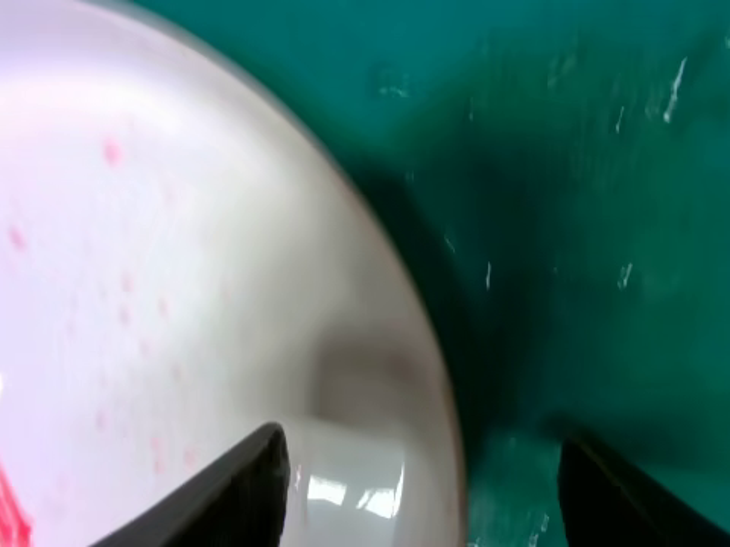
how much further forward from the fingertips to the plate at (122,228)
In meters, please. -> 0.03 m
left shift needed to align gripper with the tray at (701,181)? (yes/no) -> no
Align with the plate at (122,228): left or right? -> left
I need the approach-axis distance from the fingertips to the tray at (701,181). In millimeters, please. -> 20 mm
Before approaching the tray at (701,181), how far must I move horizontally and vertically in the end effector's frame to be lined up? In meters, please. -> right 0.05 m, then up 0.05 m
